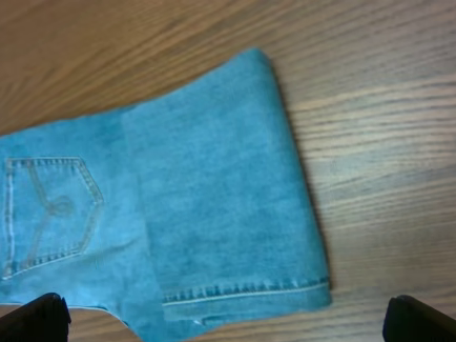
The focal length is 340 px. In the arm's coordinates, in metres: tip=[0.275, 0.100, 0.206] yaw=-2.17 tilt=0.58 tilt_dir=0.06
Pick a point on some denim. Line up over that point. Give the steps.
Denim: at (137, 206)
Spot straight below the gripper: (317, 235)
Gap right in the picture ≈ -0.182 m
Gap up in the picture ≈ 0.021 m
Picture right, in the arm's axes = (cos(yaw), sin(yaw)) = (cos(-2.17), sin(-2.17)) = (-0.564, -0.826)
Picture up, in the arm's axes = (-sin(yaw), cos(yaw)) = (0.826, -0.564)
Move = gap right · picture right + gap up · picture up = -0.182 · (-0.564, -0.826) + 0.021 · (0.826, -0.564) = (0.120, 0.138) m
New position = tip + move = (0.275, 0.100) + (0.120, 0.138) = (0.395, 0.238) m
Length of the move = √(0.120² + 0.138²) = 0.183 m
Lined up to begin with (within 0.02 m)? 0.183 ≥ 0.02, so no
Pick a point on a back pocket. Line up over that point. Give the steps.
Back pocket: at (55, 199)
Spot straight below the gripper: (317, 235)
Gap right in the picture ≈ -0.302 m
Gap up in the picture ≈ 0.026 m
Picture right, in the arm's axes = (cos(yaw), sin(yaw)) = (cos(-2.17), sin(-2.17)) = (-0.564, -0.826)
Picture up, in the arm's axes = (-sin(yaw), cos(yaw)) = (0.826, -0.564)
Move = gap right · picture right + gap up · picture up = -0.302 · (-0.564, -0.826) + 0.026 · (0.826, -0.564) = (0.192, 0.235) m
New position = tip + move = (0.275, 0.100) + (0.192, 0.235) = (0.467, 0.335) m
Length of the move = √(0.192² + 0.235²) = 0.303 m
Lined up to begin with (within 0.02 m)? 0.303 ≥ 0.02, so no
